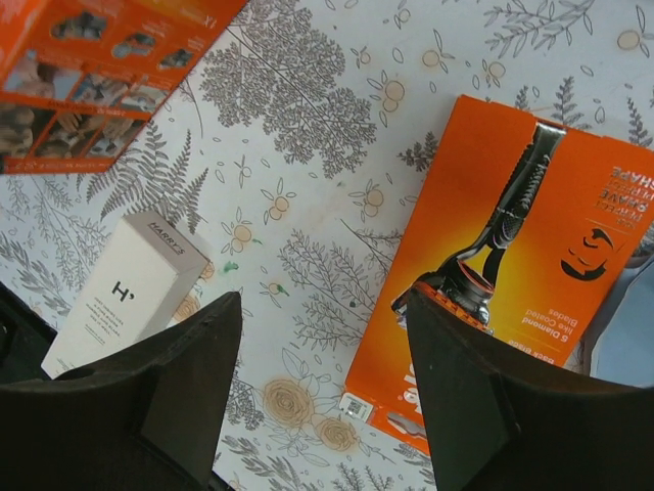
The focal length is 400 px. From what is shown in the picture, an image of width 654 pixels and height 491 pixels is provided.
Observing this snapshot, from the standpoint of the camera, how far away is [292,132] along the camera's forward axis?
245 mm

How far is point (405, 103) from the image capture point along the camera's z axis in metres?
0.22

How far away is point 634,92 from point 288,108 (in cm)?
17.7

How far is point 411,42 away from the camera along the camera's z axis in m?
0.21

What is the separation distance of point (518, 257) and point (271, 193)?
0.491 feet

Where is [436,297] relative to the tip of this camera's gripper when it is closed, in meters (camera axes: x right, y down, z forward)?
(0.060, 0.006, 0.066)

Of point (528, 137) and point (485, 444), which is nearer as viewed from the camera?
point (485, 444)

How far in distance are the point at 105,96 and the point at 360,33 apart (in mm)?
149

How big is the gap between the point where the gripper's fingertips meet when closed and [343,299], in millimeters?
112

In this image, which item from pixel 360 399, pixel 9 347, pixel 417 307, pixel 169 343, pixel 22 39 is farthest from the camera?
pixel 9 347

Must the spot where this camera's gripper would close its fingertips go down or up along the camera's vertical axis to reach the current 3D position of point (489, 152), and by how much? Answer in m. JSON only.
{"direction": "up", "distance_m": 0.065}

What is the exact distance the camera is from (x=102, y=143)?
265mm

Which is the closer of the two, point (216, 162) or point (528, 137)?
point (528, 137)

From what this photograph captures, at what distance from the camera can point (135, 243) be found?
26.1 cm

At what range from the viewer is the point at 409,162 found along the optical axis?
0.23 meters

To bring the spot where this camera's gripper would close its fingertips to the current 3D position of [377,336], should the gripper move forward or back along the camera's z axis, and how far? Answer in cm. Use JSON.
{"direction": "forward", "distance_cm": 8.2}

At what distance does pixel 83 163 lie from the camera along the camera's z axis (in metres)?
0.27

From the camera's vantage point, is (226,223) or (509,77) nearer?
(509,77)

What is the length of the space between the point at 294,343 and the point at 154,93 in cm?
18.8

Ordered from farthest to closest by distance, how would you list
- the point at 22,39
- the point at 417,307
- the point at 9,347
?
the point at 9,347, the point at 22,39, the point at 417,307

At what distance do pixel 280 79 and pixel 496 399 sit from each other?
22.0 centimetres

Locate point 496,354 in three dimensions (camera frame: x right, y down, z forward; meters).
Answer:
(0.037, 0.023, 0.088)

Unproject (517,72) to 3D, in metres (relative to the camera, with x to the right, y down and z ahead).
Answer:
(0.095, -0.089, 0.199)

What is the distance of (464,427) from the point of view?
8.8 centimetres

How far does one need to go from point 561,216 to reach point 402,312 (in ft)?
0.30

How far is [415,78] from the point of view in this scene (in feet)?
0.71

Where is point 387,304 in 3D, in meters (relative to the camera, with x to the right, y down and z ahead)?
(0.034, 0.030, 0.225)
